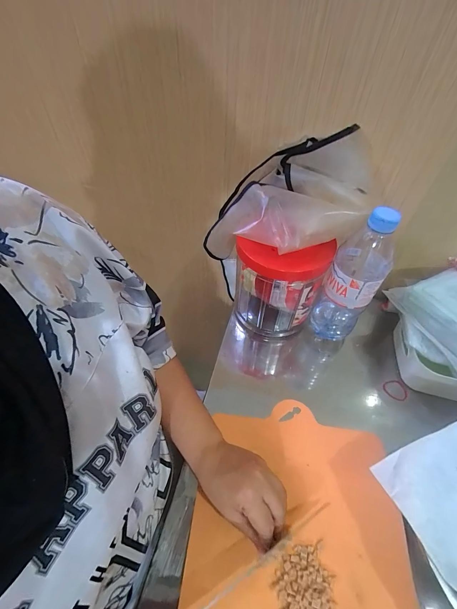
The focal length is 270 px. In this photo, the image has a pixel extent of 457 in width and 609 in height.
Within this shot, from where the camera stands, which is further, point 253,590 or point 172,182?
point 172,182

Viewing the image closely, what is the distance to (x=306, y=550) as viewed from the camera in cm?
29.9

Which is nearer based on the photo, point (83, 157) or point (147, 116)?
point (147, 116)

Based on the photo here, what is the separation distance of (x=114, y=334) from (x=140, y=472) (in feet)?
0.41

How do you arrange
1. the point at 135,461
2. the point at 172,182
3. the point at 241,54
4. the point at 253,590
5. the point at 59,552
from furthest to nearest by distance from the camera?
the point at 172,182 → the point at 241,54 → the point at 253,590 → the point at 135,461 → the point at 59,552

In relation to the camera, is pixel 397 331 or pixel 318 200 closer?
pixel 318 200

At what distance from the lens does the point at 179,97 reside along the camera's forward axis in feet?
1.31

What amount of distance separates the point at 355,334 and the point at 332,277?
0.25 metres

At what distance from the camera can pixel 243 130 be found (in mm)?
408

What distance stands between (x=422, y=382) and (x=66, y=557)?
45.3cm

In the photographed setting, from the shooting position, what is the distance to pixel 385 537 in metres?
0.31

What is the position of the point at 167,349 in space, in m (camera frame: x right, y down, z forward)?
(-0.084, 0.063, 0.379)

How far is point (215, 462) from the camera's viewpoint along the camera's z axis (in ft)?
1.00

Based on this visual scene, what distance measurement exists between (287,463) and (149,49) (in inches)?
22.84

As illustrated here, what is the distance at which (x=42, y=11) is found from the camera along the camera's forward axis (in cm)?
35.7

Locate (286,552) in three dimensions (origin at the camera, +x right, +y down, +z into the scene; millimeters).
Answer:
(64, 271, 298)

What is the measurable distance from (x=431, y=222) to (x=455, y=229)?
4.5 cm

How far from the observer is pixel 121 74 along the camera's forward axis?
1.295ft

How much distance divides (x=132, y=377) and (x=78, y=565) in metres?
0.13

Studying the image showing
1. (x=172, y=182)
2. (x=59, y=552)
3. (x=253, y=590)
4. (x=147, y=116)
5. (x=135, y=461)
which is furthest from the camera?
(x=172, y=182)

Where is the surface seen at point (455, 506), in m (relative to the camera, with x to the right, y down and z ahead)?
(0.223, 0.197, 0.266)

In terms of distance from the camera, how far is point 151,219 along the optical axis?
1.831 feet

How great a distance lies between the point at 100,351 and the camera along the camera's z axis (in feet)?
0.73
